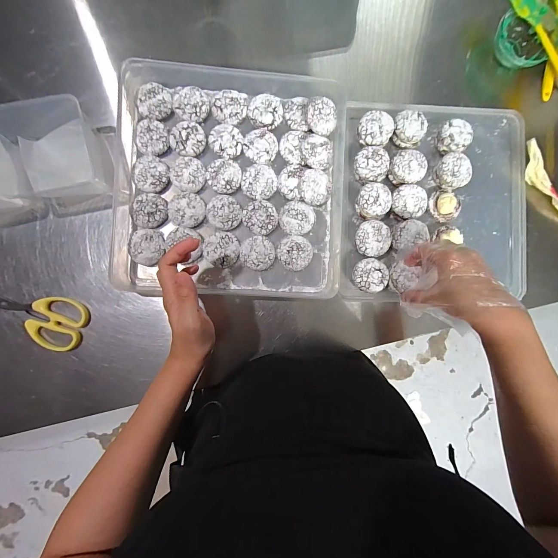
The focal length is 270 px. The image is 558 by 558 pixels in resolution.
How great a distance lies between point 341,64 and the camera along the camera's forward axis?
1.920 feet

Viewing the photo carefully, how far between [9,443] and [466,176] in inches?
68.89

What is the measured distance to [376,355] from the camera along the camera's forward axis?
3.985 feet

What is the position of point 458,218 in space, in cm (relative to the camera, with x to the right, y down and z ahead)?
(27.8, -9.3, 42.5)

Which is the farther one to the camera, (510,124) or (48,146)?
(510,124)

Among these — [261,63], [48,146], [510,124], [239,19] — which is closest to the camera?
[48,146]

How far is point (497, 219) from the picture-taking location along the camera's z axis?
16.80 inches

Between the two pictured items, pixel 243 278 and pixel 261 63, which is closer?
pixel 243 278

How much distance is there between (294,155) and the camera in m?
0.39

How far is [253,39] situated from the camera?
51.2 cm

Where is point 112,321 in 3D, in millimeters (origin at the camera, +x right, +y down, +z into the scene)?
(-232, 59, 382)

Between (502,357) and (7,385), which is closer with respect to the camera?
(502,357)

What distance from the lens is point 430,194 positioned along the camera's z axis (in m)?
0.41

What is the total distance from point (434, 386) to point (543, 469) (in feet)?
3.71

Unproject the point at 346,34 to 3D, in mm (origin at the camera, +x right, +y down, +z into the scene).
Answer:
(135, -489, 550)

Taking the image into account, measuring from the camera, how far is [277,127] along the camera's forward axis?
40.1cm

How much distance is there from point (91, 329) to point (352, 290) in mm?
374

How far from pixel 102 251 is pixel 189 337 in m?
0.22

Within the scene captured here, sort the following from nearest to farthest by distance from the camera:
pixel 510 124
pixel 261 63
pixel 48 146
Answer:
pixel 48 146
pixel 510 124
pixel 261 63

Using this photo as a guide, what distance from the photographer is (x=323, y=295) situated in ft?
1.34

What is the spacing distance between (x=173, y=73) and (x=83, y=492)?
0.50 metres

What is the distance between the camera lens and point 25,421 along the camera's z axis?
0.37 metres

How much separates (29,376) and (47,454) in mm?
1153
